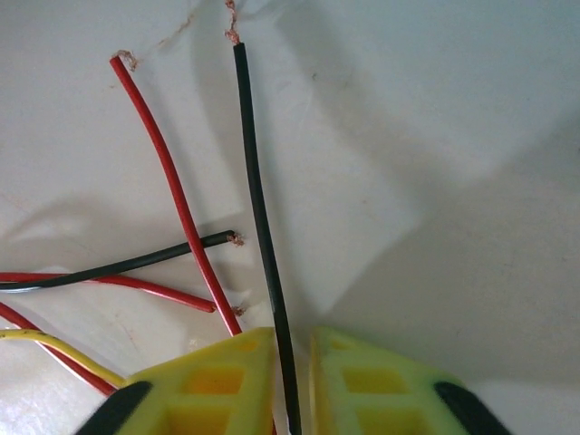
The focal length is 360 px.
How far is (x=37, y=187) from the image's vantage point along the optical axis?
121 millimetres

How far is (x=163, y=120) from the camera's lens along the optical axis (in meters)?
0.107

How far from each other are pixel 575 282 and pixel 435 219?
3.3 cm

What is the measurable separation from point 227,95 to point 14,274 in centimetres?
9.8

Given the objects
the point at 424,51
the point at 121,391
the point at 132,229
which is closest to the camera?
the point at 121,391

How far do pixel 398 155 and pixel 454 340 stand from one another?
0.047 metres

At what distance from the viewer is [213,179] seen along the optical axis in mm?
103

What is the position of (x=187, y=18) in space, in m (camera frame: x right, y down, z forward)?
(-0.030, -0.059, 0.105)

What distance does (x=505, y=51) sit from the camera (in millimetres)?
82

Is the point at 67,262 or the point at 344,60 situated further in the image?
the point at 67,262

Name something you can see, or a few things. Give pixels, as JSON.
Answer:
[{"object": "red cable", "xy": [172, 181]}, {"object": "black cable", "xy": [258, 199]}]

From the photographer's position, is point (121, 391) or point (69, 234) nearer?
point (121, 391)

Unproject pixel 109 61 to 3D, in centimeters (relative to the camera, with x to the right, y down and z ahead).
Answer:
(-5.7, -5.0, 11.2)

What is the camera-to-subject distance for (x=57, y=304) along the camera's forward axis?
120 millimetres

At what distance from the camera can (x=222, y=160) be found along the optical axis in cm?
10.2

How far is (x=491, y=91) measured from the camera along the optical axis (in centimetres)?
8.3

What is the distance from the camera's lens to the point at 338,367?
0.071m

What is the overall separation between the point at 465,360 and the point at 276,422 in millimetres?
53
